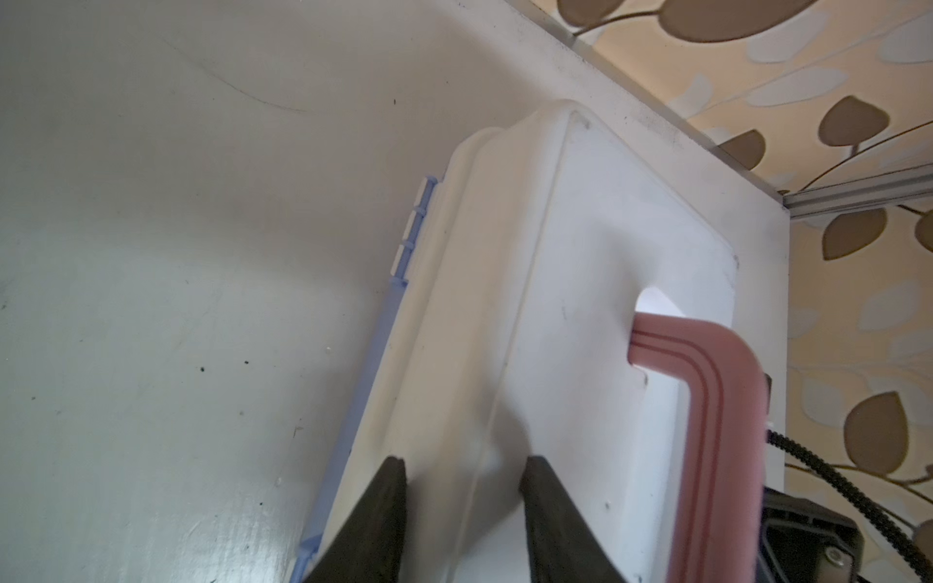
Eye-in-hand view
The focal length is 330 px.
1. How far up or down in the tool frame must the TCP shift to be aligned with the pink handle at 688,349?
Up: 32 millimetres
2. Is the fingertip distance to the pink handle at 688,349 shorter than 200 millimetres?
Yes
